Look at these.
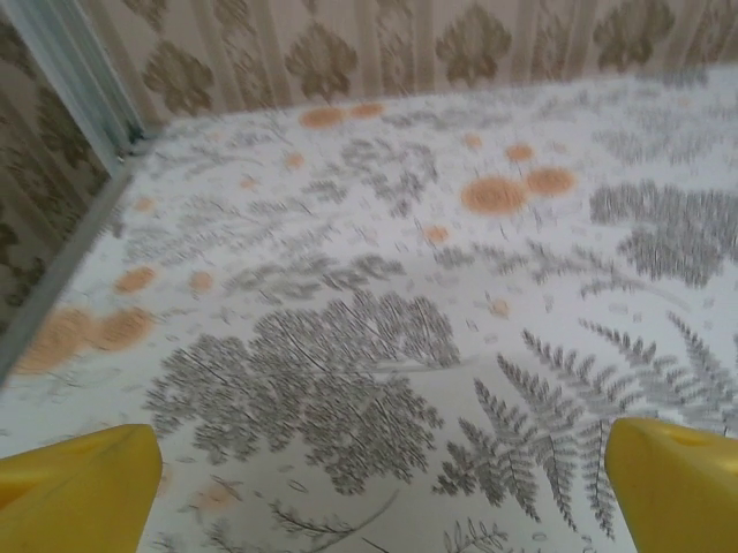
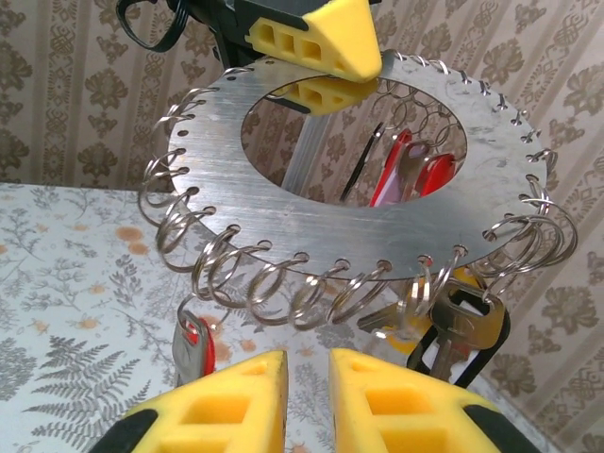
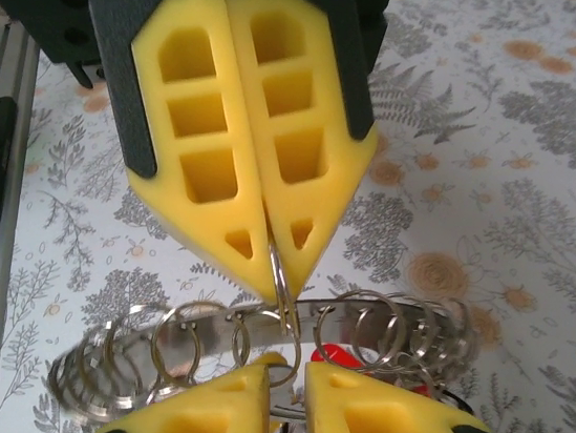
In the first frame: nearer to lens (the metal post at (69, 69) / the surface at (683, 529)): the surface at (683, 529)
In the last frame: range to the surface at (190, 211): 79 mm
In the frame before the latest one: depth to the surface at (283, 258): 102 mm
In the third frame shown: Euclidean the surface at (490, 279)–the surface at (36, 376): 318 mm
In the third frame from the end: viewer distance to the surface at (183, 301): 265 mm
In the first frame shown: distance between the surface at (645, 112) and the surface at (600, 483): 299 mm
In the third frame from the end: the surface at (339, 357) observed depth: 227 mm
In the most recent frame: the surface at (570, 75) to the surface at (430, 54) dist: 143 mm
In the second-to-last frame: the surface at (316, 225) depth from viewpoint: 110 mm
